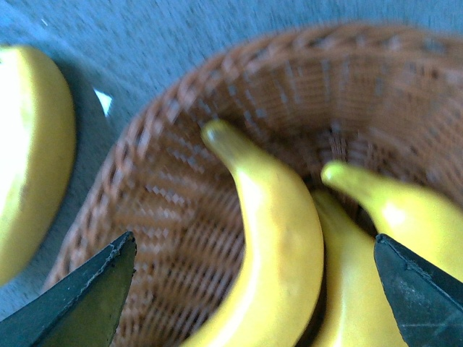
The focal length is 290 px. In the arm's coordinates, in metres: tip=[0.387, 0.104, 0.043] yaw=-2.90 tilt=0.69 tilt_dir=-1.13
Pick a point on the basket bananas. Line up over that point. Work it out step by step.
Basket bananas: at (278, 253)
Going straight down, the gripper lands at: (259, 236)
Error right in the image ≈ 0.009 m
Error up in the image ≈ -0.007 m
Image right, in the arm's axes = (cos(yaw), sin(yaw)) = (cos(-2.90), sin(-2.90)) = (-0.971, -0.239)
Image up, in the arm's axes = (-sin(yaw), cos(yaw)) = (0.239, -0.971)
Move = error right × image right + error up × image up = 0.009 × (-0.971, -0.239) + (-0.007) × (0.239, -0.971) = (-0.010, 0.005) m
Target = tip + move = (0.387, 0.104) + (-0.010, 0.005) = (0.377, 0.109) m
Distance to move = √((-0.010)² + 0.005²) = 0.011 m
Lined up before the move (within 0.02 m)? 0.011 < 0.02, so yes
